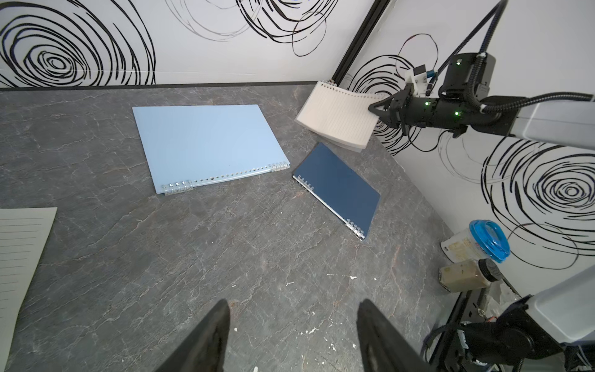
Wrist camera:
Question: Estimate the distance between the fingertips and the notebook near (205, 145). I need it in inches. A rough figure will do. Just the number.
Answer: 15

